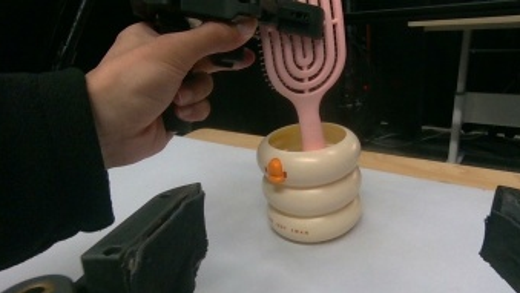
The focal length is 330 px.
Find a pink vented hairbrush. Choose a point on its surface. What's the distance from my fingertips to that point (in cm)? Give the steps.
Where the fingertips would meet: pixel (337, 203), depth: about 11.2 cm
Pink vented hairbrush: pixel (302, 59), depth: about 28.6 cm
Ahead = object depth - fingertip depth = 28.6 - 11.2 = 17.4 cm
Right of the fingertips: about -1.5 cm
Down from the fingertips: about -11.4 cm
Distance = sqrt(ahead^2 + right^2 + down^2) = sqrt(17.4^2 + (-1.5)^2 + (-11.4)^2) = 20.9 cm
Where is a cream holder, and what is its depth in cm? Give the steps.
Location: (312, 178)
Edges: (262, 185), (359, 180)
Size in the image = sqrt((359 - 262)^2 + (185 - 180)^2) = 97 px
Real size: about 9.4 cm
Depth = focal length * real size / size in the image = 330 * 9.4 / 97 = 32.0 cm
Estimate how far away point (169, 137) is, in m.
0.263
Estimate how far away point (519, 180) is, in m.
0.439
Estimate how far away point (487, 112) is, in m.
1.580
